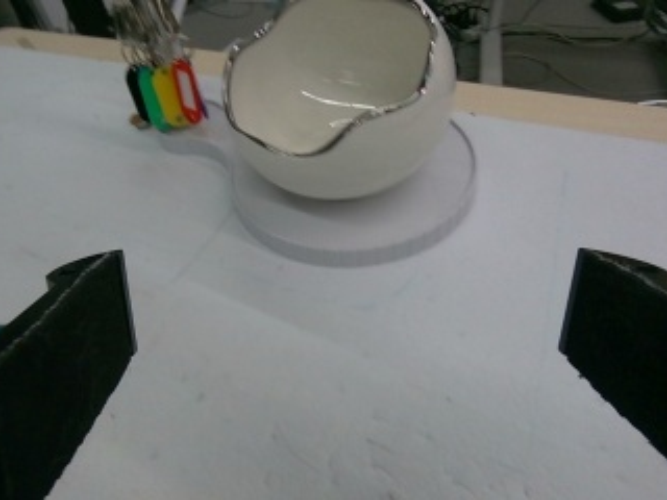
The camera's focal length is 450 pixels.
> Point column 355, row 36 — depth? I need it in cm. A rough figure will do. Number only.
29
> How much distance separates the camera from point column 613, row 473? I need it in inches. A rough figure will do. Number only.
8
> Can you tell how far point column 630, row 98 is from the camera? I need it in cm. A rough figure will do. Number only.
146
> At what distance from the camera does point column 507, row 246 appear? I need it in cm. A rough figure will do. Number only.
28
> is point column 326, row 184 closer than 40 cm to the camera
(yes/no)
Yes
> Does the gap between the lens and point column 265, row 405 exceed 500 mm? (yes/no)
No
